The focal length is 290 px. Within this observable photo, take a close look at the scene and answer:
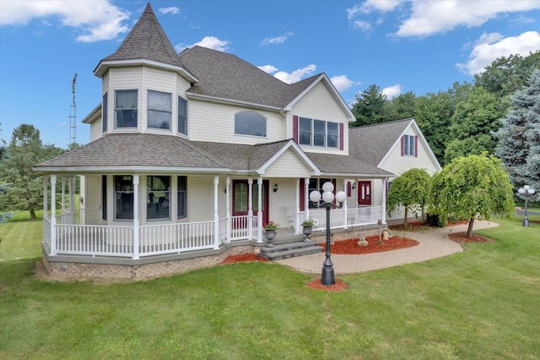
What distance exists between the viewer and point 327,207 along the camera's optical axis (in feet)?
28.3

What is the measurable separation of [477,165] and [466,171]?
1.95 feet

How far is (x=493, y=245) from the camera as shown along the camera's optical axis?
1427cm

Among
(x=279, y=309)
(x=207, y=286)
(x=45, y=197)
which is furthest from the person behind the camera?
(x=45, y=197)

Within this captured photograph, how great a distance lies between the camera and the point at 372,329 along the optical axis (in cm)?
594

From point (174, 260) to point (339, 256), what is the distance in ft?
20.8

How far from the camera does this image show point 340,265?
34.2 feet

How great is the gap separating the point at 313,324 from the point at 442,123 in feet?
139

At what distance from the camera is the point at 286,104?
1466cm

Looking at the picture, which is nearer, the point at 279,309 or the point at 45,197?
the point at 279,309

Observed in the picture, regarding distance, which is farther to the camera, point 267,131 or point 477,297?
point 267,131

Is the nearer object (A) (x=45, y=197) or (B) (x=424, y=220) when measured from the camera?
(A) (x=45, y=197)

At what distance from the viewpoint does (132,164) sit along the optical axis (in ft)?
28.7

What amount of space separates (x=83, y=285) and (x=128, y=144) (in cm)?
466

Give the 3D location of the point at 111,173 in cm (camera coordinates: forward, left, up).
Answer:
(908, 495, 20)

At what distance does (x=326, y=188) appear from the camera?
8.80m

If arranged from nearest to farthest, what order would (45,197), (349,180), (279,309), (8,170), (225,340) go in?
(225,340) → (279,309) → (45,197) → (349,180) → (8,170)

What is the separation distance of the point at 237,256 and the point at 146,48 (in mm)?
8716

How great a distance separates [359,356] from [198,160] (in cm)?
756

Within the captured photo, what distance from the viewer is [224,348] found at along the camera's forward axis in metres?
5.25

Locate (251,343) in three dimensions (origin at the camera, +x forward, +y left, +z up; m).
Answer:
(5.43, 0.34, -3.06)

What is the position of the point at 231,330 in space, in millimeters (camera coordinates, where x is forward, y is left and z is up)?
(5918, 784, -3057)

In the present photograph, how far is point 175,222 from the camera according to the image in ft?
35.7
